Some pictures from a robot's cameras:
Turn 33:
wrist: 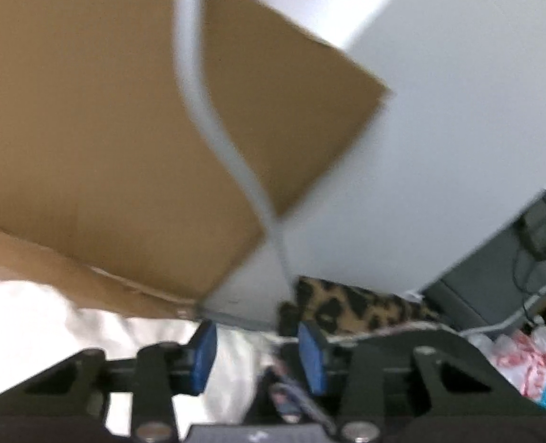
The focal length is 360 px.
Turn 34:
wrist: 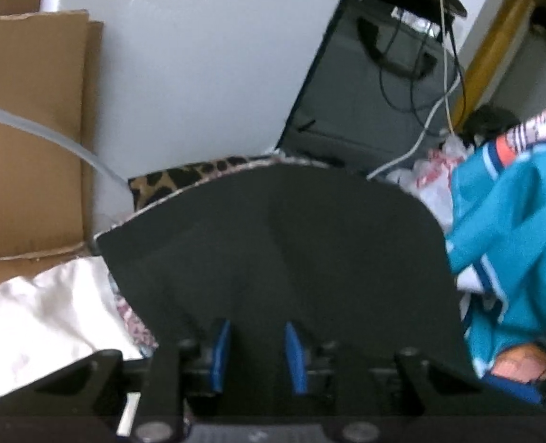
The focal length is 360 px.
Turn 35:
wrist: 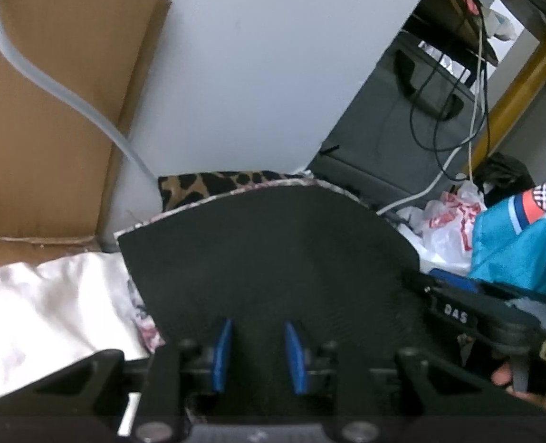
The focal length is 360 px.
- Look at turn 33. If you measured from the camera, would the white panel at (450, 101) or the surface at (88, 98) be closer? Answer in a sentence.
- Comparing the white panel at (450, 101) with the surface at (88, 98), the nearer to the camera is the surface at (88, 98).
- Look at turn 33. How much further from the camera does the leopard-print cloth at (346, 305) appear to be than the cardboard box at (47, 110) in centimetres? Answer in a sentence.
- Relative to the cardboard box at (47, 110), the leopard-print cloth at (346, 305) is further back by 6.9 cm.
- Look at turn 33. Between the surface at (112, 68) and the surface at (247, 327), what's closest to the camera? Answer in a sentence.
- The nearer to the camera, of the surface at (112, 68) and the surface at (247, 327), is the surface at (112, 68).
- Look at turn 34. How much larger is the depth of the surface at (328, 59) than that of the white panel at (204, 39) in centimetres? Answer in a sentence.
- The depth offset of the surface at (328, 59) relative to the white panel at (204, 39) is 26.7 cm.
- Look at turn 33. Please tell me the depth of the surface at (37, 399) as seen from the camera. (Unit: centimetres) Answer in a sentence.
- The estimated depth of the surface at (37, 399) from the camera is 5.8 cm.
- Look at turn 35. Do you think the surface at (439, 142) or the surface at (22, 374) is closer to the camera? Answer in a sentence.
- Comparing the surface at (439, 142) with the surface at (22, 374), the nearer to the camera is the surface at (22, 374).
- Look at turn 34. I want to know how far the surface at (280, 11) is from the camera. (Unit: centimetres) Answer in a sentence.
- The surface at (280, 11) lies at roughly 26.2 cm from the camera.
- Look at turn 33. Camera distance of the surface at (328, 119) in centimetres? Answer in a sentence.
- The range from the camera to the surface at (328, 119) is 15.9 cm.
